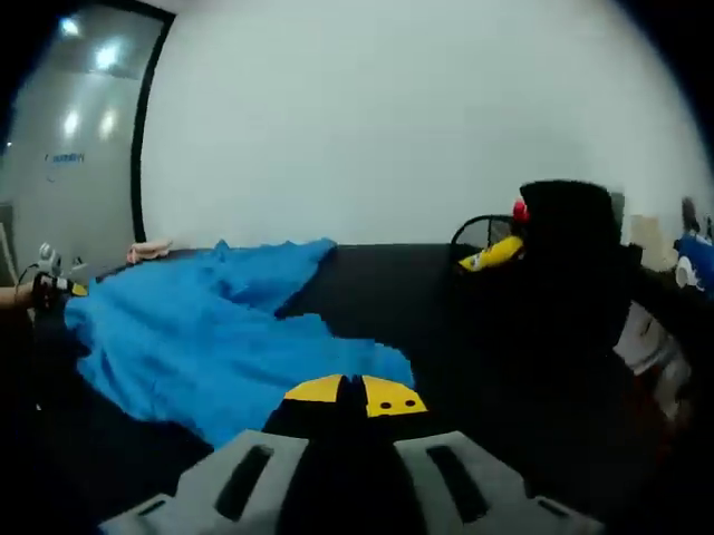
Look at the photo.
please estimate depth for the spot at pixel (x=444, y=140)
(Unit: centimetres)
Approximately 50 centimetres.

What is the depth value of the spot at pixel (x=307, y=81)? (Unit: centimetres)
Approximately 51 centimetres.

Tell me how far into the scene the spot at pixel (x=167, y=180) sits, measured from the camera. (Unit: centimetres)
Approximately 70 centimetres.

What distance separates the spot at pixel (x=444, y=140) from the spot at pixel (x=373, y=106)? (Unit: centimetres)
Approximately 20 centimetres.

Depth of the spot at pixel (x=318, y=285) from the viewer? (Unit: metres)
Approximately 0.33 metres.

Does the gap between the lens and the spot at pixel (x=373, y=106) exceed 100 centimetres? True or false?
False.

